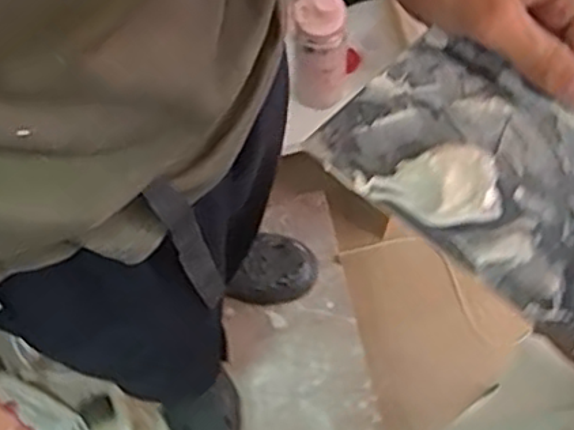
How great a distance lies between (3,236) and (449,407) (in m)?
1.55

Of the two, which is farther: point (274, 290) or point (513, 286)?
point (274, 290)

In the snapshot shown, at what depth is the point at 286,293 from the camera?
1320mm

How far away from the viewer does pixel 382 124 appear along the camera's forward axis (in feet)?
1.15

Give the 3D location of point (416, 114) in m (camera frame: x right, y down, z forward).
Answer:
(0.058, -0.045, 0.349)

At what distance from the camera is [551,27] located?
343 millimetres

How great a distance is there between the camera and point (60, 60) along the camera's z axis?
0.35 meters

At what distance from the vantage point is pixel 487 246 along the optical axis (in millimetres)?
337

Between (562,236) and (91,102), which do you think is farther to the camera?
(91,102)

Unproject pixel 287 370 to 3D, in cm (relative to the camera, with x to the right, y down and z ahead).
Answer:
(0.1, 26.2, 131.9)

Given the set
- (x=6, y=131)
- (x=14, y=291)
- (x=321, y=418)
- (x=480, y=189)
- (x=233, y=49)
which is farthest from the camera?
(x=321, y=418)

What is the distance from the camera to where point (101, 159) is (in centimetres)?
42.4

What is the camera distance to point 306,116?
4.214 feet

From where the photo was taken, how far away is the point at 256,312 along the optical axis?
4.405 feet

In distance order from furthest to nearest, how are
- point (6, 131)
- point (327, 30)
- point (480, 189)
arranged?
point (327, 30) → point (6, 131) → point (480, 189)

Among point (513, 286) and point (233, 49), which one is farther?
point (233, 49)

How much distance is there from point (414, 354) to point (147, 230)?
4.749 ft

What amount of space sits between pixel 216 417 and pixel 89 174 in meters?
0.88

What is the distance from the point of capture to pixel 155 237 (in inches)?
20.95

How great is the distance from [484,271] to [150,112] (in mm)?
201

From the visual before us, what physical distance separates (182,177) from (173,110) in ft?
0.28

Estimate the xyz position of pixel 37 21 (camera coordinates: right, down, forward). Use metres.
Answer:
(-0.101, -0.078, 0.328)

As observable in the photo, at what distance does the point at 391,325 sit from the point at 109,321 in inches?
54.88
